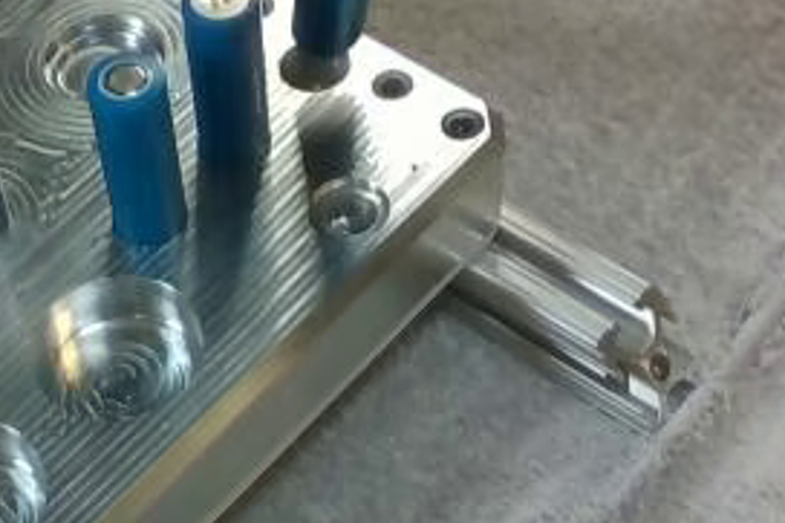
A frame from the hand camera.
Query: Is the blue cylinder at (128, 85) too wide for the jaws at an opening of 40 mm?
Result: no
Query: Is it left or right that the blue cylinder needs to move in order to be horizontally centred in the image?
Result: right
